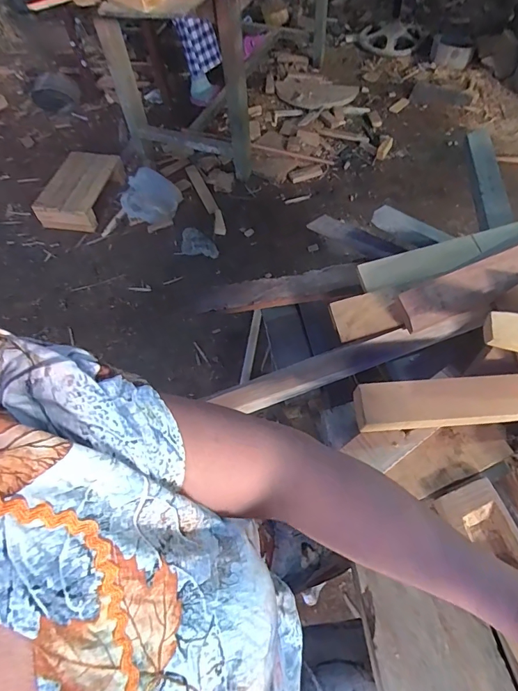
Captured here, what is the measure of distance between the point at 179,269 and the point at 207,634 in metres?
1.57

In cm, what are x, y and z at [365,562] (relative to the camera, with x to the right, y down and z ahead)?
(8.2, 16.7, 31.5)

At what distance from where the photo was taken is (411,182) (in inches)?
74.82

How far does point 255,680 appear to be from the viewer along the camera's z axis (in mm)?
213

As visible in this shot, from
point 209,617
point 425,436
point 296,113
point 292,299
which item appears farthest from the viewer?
point 296,113

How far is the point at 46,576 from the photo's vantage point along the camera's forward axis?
165 mm

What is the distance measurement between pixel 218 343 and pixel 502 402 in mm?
1103

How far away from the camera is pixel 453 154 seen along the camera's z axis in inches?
76.85

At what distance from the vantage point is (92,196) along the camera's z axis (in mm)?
1781

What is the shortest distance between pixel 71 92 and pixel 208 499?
9.232 ft

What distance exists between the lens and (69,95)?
2.35 m

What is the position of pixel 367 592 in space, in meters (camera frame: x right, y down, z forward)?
(0.116, 0.261, 0.431)

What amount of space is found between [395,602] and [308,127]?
222.7 centimetres

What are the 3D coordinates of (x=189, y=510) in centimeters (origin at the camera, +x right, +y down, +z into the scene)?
(-3.8, 9.1, 22.9)

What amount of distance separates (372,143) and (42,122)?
5.619ft

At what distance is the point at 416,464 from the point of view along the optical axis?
1.518 ft

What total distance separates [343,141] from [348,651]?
216.9cm

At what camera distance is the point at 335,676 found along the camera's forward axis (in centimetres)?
45.4

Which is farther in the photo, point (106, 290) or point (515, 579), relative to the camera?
point (106, 290)

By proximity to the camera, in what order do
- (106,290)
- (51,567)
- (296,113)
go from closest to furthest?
(51,567), (106,290), (296,113)

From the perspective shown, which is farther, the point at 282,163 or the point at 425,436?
the point at 282,163

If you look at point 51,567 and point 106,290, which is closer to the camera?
point 51,567

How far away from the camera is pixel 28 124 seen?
2.22 metres
